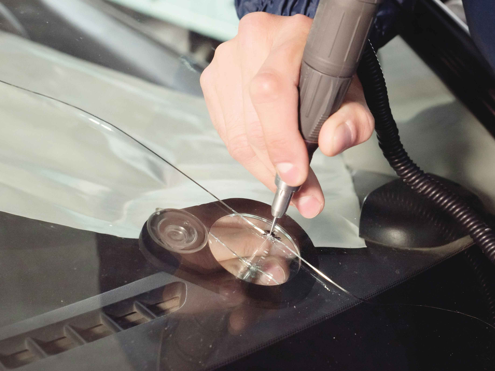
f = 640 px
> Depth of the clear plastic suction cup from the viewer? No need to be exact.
35 cm
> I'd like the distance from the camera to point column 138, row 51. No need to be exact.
45 cm
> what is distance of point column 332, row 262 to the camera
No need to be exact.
36 cm
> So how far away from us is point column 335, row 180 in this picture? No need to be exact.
43 cm
